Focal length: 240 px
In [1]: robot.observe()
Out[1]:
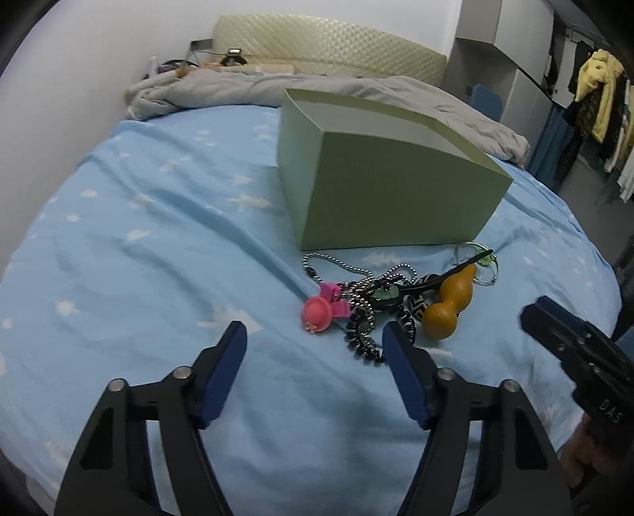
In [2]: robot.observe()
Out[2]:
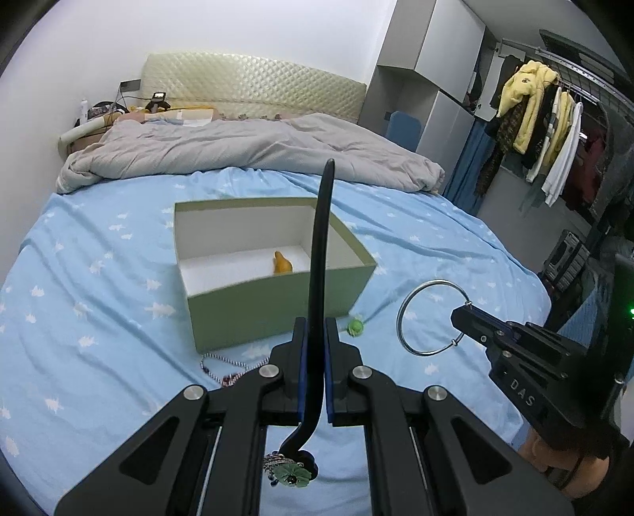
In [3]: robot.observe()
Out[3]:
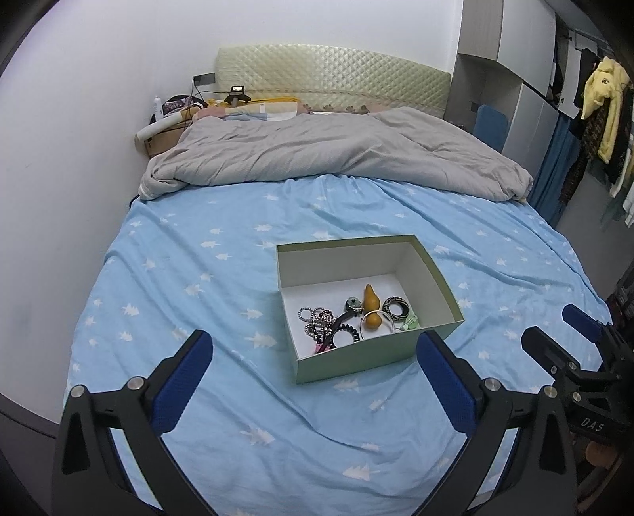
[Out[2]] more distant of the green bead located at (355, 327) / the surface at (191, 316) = green bead located at (355, 327)
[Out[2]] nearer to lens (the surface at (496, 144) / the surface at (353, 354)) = surface at (353, 354)
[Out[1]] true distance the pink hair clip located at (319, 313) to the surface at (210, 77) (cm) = 83
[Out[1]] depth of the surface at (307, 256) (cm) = 21
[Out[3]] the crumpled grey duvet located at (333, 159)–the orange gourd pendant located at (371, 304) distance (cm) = 48
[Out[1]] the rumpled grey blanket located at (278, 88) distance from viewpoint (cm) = 54
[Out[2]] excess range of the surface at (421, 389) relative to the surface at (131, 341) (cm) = 5
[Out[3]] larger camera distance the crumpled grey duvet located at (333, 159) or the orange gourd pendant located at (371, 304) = crumpled grey duvet
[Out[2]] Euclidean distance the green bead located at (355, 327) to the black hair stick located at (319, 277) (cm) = 26
